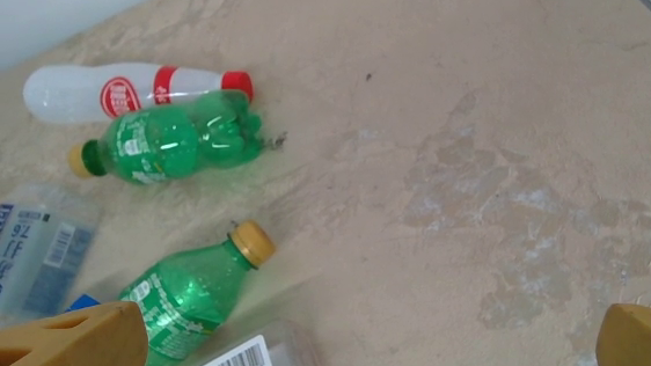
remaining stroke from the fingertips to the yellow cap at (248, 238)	17.3 centimetres
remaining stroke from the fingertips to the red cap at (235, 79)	30.8 centimetres
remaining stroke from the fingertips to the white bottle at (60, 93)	31.8 centimetres
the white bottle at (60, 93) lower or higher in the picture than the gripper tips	Higher
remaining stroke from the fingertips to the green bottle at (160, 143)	23.9 centimetres
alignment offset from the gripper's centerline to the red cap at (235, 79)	11.7 centimetres left, 4.1 centimetres down
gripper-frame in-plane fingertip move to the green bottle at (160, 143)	15.9 centimetres left, 6.9 centimetres down
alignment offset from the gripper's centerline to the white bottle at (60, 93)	28.0 centimetres left, 5.6 centimetres down
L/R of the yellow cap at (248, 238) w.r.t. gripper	Left
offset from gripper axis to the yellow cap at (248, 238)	8.1 centimetres left, 10.7 centimetres down
